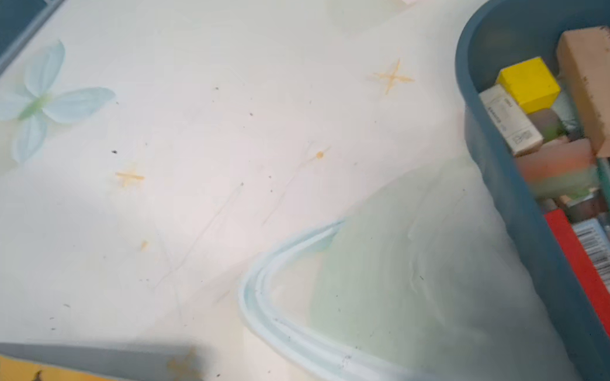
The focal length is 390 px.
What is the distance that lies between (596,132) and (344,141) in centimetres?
14.1

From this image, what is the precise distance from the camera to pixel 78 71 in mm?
350

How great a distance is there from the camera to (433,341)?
0.641 ft

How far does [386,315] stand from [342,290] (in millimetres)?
28

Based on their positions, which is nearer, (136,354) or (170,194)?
(136,354)

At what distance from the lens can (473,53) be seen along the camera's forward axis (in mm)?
199

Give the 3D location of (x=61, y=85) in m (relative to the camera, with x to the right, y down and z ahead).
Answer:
(-0.196, -0.079, 0.348)

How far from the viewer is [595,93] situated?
0.618 ft

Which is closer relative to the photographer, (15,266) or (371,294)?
(371,294)

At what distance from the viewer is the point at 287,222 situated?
24.5 cm

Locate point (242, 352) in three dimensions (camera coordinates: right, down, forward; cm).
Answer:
(-3.3, 8.3, 21.7)

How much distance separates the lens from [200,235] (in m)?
0.255

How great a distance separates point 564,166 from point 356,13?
19.3 cm

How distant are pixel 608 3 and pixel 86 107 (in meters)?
0.361

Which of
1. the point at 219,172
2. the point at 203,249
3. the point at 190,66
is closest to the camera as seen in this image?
the point at 203,249

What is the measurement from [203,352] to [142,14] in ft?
0.918

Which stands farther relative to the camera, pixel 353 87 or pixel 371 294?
pixel 353 87

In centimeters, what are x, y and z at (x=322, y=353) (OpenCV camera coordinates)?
(1.0, 8.1, 20.6)

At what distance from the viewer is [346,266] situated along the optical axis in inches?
8.80

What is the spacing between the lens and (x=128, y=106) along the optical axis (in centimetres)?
32.0

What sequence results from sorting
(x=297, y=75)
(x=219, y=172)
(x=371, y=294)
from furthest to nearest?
(x=297, y=75) > (x=219, y=172) > (x=371, y=294)

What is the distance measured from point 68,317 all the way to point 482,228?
0.251 metres

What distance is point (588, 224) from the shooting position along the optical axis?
6.96 inches
